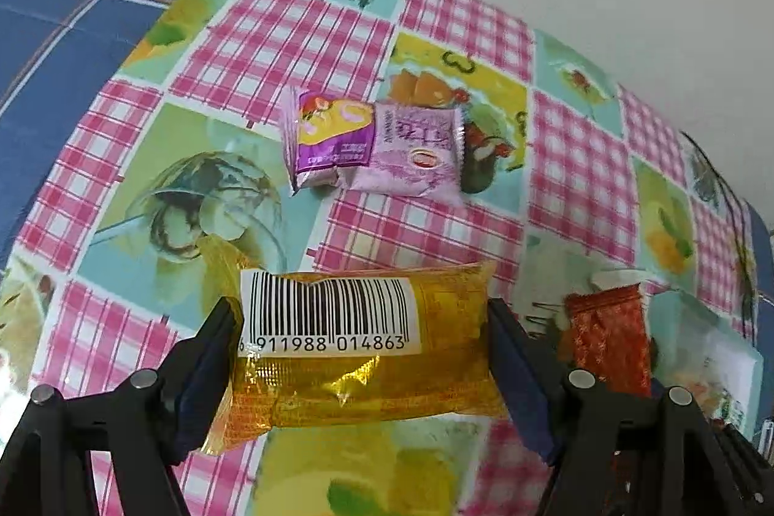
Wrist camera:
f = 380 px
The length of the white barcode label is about 47 mm.
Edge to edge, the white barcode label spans 21 mm.
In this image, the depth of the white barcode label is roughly 99 mm.
